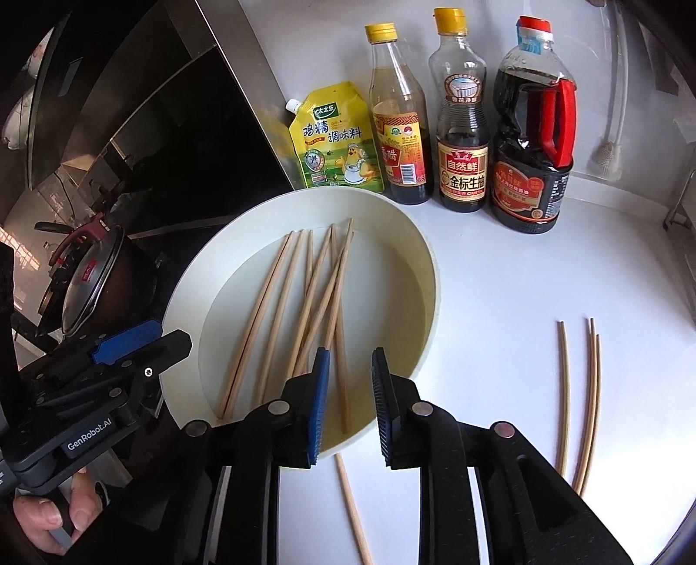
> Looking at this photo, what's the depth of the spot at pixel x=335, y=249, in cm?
It's about 29.9 centimetres away.
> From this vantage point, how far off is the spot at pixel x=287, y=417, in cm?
It's roughly 7.2 centimetres from the lens.
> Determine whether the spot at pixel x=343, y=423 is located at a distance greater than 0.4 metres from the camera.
no
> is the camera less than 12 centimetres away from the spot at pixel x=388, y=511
no
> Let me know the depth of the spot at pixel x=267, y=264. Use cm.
32.4 centimetres, roughly.
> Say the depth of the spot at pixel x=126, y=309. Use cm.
The spot at pixel x=126, y=309 sits about 26.7 centimetres away.
